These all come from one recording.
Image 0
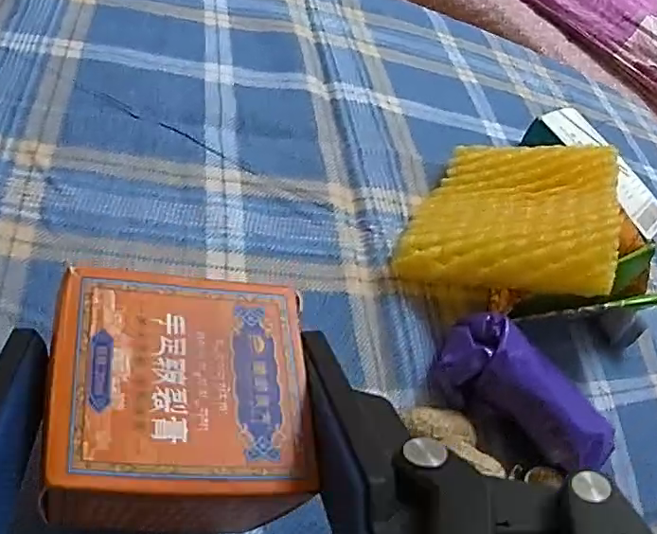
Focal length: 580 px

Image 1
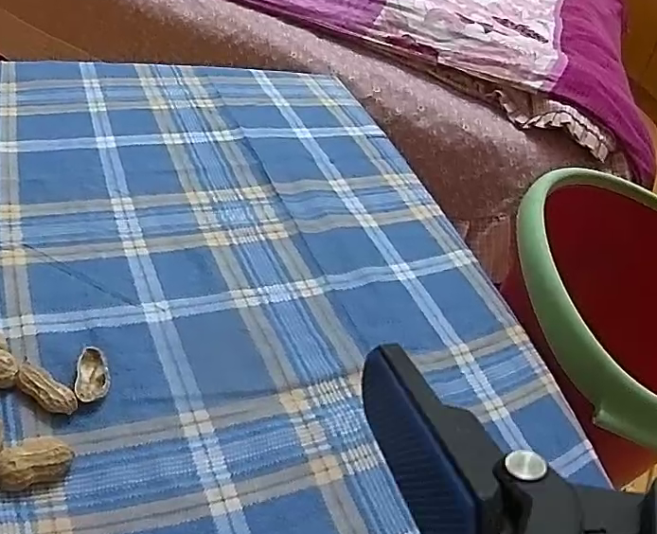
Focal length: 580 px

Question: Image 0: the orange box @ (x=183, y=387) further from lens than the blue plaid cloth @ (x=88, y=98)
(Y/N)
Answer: N

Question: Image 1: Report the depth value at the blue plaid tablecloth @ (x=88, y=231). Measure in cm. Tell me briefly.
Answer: 30.4 cm, roughly.

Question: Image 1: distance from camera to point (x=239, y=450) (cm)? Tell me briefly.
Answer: Its depth is about 24.1 cm.

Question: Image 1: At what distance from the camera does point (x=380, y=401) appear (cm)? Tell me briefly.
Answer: 11.5 cm or so.

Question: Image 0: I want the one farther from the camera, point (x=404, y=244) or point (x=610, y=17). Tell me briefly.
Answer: Looks like point (x=610, y=17).

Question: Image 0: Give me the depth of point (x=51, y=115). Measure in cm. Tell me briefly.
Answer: Maybe 19.0 cm.

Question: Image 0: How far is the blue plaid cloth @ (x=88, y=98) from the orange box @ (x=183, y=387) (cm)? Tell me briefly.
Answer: Around 14.9 cm.

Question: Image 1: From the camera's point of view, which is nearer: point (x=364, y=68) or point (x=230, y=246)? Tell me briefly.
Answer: Closer: point (x=230, y=246)

